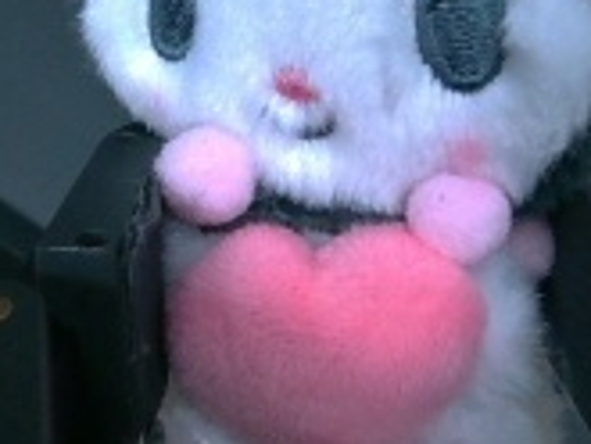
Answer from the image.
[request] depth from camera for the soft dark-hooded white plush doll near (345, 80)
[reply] In this image, the depth of the soft dark-hooded white plush doll near (345, 80) is roughly 63mm.
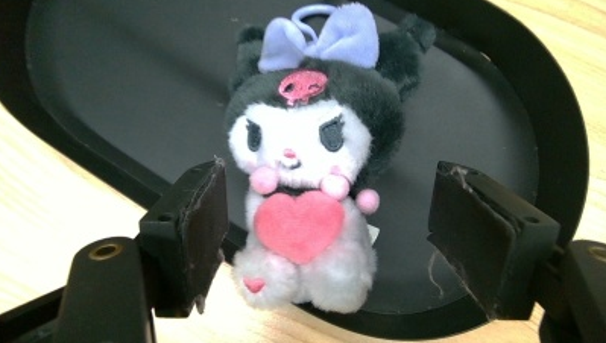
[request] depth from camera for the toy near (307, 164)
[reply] In this image, the depth of the toy near (307, 164) is roughly 120mm.
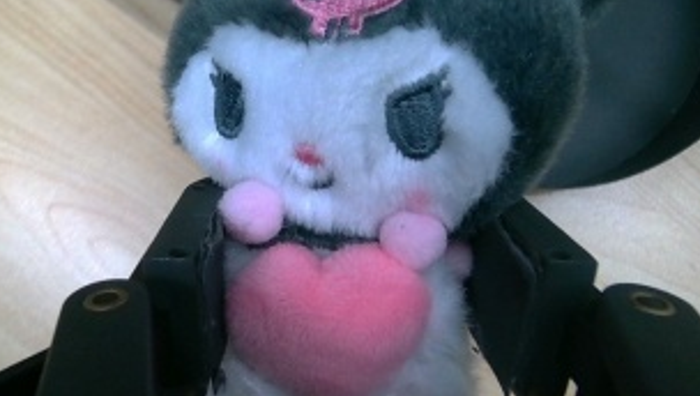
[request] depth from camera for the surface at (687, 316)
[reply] In this image, the depth of the surface at (687, 316) is roughly 67mm.
